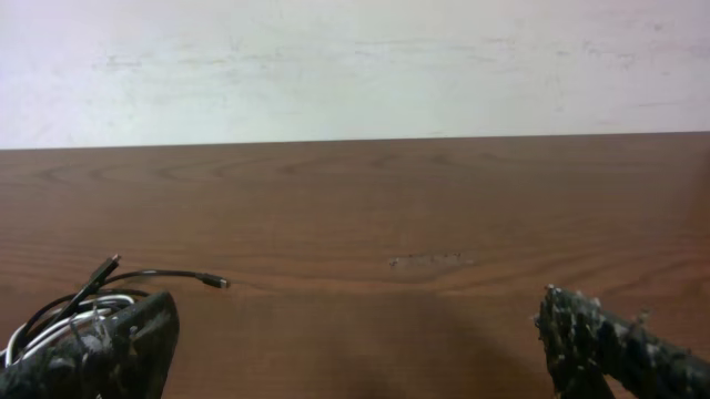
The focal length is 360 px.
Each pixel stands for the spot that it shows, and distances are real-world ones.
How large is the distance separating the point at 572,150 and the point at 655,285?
28.1cm

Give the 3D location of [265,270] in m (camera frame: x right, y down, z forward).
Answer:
(-0.085, 0.072, 0.358)

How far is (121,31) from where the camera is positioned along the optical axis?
546 mm

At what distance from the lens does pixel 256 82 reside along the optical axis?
57.6cm

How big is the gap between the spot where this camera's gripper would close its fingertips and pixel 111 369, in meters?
0.05

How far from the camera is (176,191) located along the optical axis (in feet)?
1.65

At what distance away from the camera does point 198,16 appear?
1.736ft

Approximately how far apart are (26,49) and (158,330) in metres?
0.73

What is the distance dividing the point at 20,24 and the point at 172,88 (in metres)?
0.23

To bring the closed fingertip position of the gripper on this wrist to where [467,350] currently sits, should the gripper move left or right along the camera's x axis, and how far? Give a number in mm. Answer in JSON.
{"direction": "right", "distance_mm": 88}

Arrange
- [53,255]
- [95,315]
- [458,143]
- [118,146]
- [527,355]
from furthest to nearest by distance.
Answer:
[118,146], [458,143], [53,255], [95,315], [527,355]

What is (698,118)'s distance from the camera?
1.865ft

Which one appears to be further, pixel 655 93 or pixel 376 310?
pixel 655 93

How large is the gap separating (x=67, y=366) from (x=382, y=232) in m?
0.35

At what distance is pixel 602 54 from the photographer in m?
0.53

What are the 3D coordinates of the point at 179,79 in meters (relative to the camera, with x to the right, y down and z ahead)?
(-0.279, -0.193, 0.580)

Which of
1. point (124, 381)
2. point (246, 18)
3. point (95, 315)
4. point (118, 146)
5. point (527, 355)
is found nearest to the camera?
point (124, 381)

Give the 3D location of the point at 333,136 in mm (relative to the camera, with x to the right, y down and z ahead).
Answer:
(-31, -105, 617)

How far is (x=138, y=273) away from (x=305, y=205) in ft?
0.64

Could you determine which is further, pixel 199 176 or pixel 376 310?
pixel 199 176

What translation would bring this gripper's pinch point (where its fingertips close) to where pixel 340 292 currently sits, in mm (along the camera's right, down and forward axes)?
(-10, 51, 235)

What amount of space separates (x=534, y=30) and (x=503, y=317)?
1.414ft

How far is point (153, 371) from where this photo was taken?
8.4cm

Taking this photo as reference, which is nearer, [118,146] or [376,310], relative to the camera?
[376,310]

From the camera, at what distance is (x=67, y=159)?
0.61 m

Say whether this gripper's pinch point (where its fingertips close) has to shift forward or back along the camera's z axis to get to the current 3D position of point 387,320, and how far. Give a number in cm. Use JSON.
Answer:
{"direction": "forward", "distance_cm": 20.5}

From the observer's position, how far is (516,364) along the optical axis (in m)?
0.26
